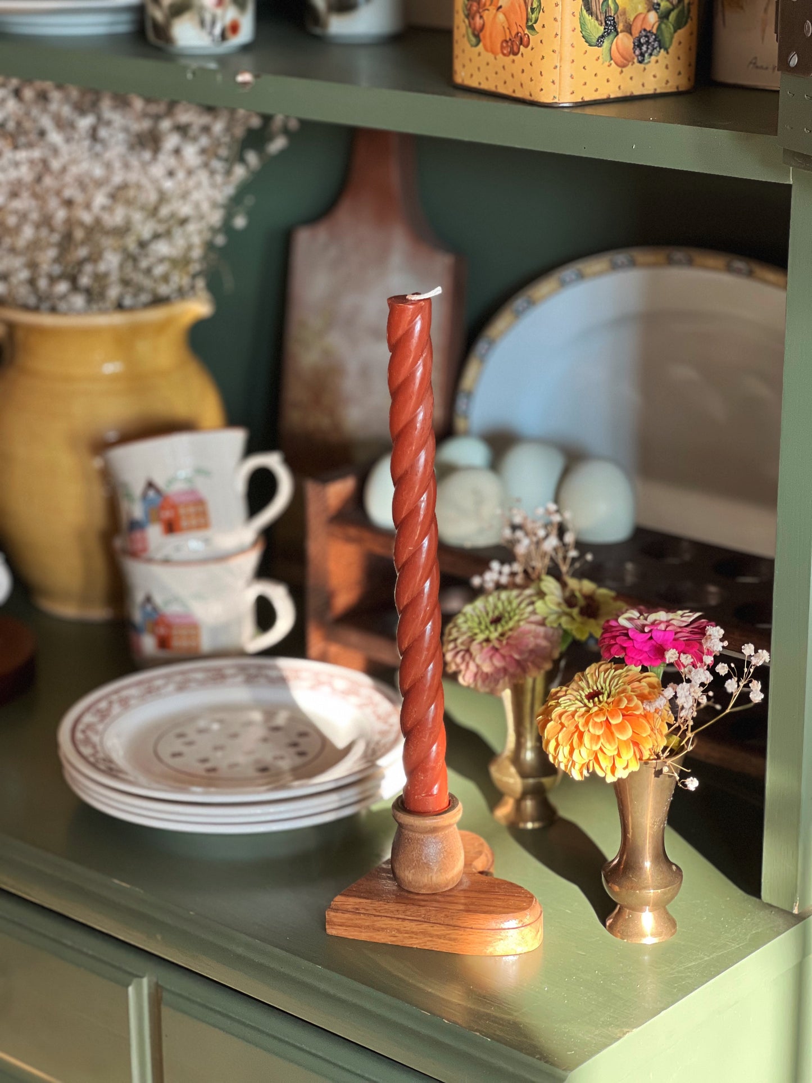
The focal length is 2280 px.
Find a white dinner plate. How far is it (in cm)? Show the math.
Position in the image: (233, 730)
Endpoints: (58, 740), (398, 724)
Size in the image = sqrt((398 - 58)^2 + (740 - 724)^2) = 340 px
Actual size ≈ 19.0 cm
Depth = focal length * actual size / size in the image = 2280 * 19.0 / 340 = 127.4 cm
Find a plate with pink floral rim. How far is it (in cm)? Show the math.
Position in the image: (247, 809)
Endpoints: (81, 796), (399, 789)
Size in the image = sqrt((399 - 81)^2 + (796 - 789)^2) = 318 px
Actual size ≈ 16.3 cm
Depth = focal length * actual size / size in the image = 2280 * 16.3 / 318 = 116.9 cm
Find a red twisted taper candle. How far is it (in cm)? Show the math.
Position in the image: (417, 553)
Endpoints: (408, 298), (426, 809)
Size in the image = sqrt((426 - 408)^2 + (809 - 298)^2) = 511 px
Actual size ≈ 23.6 cm
Depth = focal length * actual size / size in the image = 2280 * 23.6 / 511 = 105.3 cm
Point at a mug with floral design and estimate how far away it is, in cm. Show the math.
Position in the image: (193, 494)
Endpoints: (117, 496), (293, 488)
Size in the image = sqrt((293 - 117)^2 + (496 - 488)^2) = 176 px
Actual size ≈ 10.7 cm
Depth = focal length * actual size / size in the image = 2280 * 10.7 / 176 = 138.6 cm
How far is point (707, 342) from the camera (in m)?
1.287
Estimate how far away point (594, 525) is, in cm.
127.6
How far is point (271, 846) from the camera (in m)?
1.181
